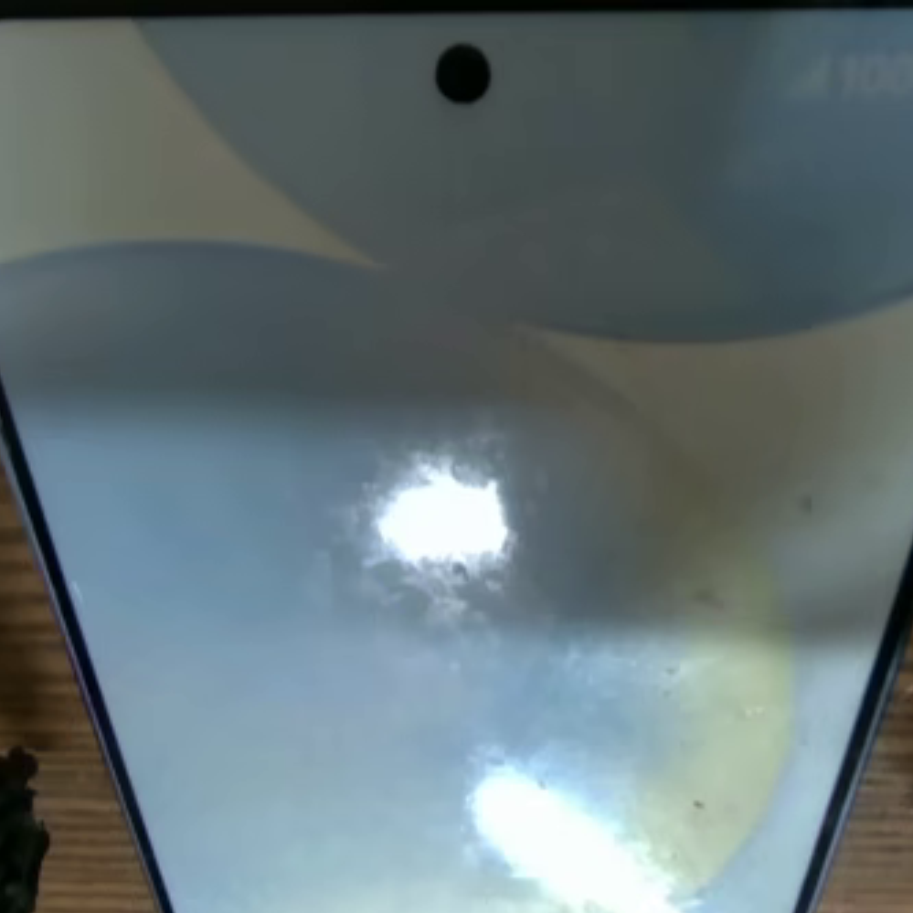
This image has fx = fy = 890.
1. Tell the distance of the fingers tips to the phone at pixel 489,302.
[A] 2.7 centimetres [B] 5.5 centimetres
[B]
